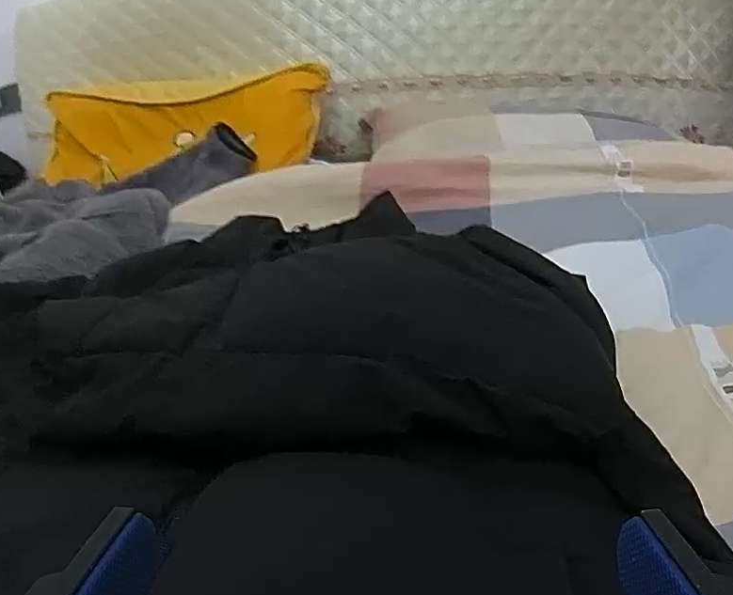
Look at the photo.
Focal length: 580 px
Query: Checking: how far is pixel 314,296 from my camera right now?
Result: Roughly 36.3 cm.
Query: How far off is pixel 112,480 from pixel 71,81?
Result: They're about 122.1 cm apart.
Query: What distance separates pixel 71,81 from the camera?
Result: Its depth is about 118.7 cm.
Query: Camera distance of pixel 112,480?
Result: 30.3 cm.
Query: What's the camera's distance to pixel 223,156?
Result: The camera is 96.1 cm from pixel 223,156.
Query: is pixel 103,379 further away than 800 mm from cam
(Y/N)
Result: N
